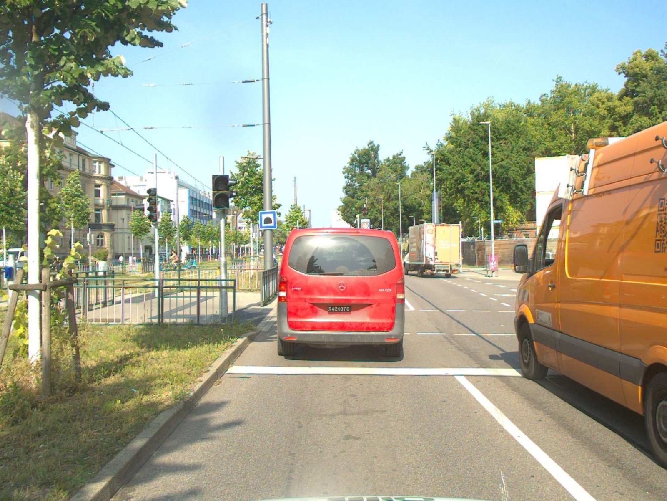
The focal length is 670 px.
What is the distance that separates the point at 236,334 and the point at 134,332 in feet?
6.22

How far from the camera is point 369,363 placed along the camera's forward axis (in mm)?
9457

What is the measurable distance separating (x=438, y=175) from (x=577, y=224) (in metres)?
69.2

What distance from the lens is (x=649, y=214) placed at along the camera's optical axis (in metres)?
5.33

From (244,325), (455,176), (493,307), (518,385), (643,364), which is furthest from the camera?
(455,176)

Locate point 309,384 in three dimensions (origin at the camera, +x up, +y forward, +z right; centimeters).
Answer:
(-152, 803, -28)

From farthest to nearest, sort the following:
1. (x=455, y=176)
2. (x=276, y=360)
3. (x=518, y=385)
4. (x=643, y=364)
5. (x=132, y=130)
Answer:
1. (x=455, y=176)
2. (x=132, y=130)
3. (x=276, y=360)
4. (x=518, y=385)
5. (x=643, y=364)

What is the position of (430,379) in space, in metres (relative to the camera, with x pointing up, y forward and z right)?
(-1.52, 8.33, 1.19)

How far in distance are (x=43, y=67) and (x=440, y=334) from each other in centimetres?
871

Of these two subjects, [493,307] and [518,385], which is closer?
[518,385]

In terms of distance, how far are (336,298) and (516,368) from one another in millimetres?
2618

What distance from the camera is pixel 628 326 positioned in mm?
5578

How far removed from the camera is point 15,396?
19.3 ft

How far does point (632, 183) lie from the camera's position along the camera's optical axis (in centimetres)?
576

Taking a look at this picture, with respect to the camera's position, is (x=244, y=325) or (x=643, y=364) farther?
(x=244, y=325)

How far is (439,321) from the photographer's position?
15221 mm

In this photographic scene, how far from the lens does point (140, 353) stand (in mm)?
9472

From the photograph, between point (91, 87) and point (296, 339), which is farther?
point (296, 339)

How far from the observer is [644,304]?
5.33 meters

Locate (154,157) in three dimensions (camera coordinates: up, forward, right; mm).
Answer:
(2959, 22489, -5976)

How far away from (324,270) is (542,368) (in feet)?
9.96

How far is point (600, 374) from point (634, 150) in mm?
1996

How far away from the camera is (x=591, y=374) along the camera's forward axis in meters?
6.49
